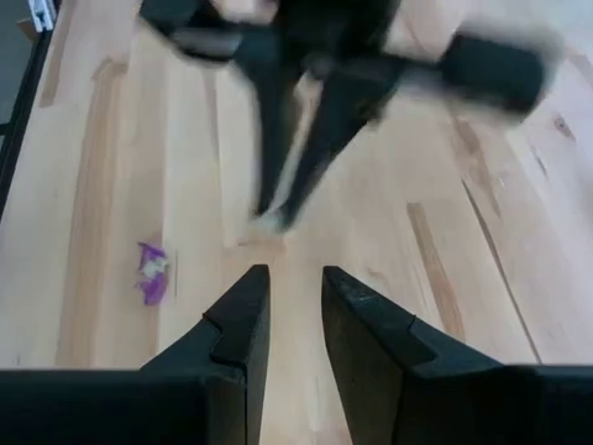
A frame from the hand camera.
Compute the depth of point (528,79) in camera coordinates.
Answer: approximately 16.0 cm
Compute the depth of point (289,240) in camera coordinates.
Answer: approximately 28.2 cm
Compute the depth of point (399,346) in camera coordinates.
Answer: approximately 6.7 cm
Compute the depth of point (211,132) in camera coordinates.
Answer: approximately 33.7 cm
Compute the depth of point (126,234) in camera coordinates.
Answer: approximately 29.4 cm
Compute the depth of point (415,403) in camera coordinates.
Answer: approximately 5.9 cm
